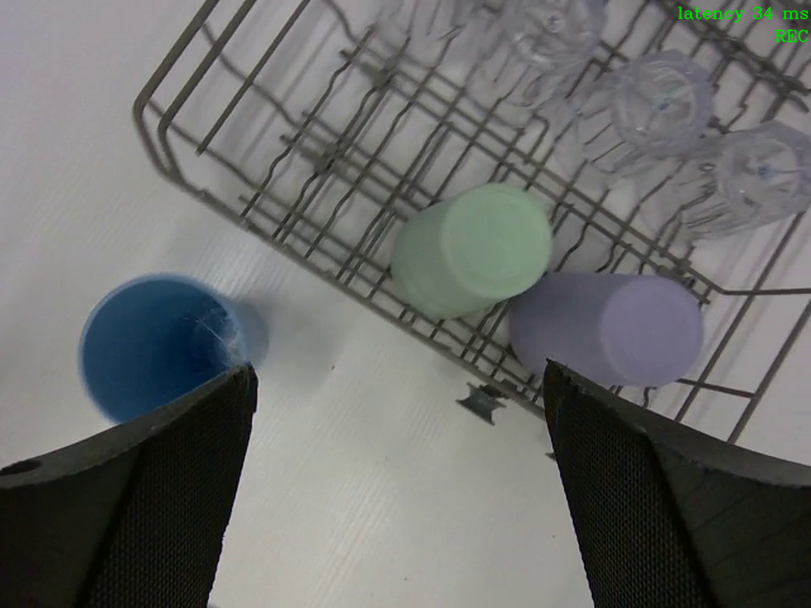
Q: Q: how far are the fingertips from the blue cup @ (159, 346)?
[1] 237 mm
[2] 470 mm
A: [1] 237 mm
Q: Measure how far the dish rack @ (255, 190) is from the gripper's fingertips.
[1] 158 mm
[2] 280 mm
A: [2] 280 mm
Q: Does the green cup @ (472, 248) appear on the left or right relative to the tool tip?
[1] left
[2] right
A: [2] right
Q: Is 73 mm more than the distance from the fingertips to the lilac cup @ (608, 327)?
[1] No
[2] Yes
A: [1] No
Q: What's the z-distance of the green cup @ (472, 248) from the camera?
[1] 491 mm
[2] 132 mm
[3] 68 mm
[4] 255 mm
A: [4] 255 mm
